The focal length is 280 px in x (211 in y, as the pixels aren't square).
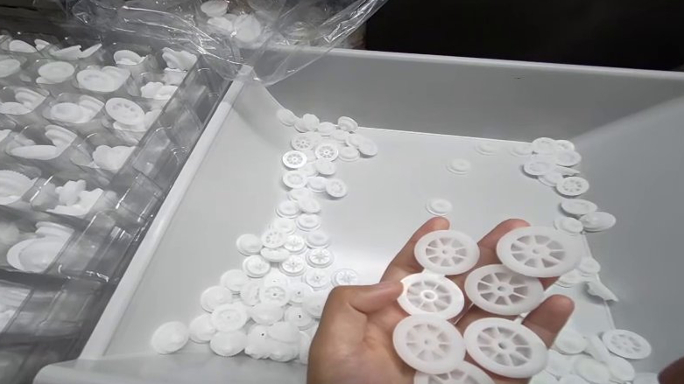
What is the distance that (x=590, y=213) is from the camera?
1.108 ft

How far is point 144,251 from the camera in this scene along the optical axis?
170 mm

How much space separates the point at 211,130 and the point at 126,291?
19.2 centimetres

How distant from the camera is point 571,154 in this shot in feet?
1.31

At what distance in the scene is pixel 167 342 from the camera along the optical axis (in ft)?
0.52

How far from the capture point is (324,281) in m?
0.24

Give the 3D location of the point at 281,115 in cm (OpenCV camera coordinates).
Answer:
(-7.8, -12.4, 36.4)

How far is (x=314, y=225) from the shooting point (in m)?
0.28

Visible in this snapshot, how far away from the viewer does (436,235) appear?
5.57 inches

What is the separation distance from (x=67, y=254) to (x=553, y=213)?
43.8 centimetres

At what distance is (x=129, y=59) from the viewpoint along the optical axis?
0.865 ft

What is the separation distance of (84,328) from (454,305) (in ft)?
0.67

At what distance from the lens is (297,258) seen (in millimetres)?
257

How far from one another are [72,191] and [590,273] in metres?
0.45

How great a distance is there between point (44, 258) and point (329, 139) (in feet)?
1.02

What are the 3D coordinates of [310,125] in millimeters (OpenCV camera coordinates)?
(-43, -108, 369)

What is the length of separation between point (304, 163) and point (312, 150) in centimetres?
2.9

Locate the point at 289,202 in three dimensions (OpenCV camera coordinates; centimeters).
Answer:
(-5.6, 1.5, 29.0)
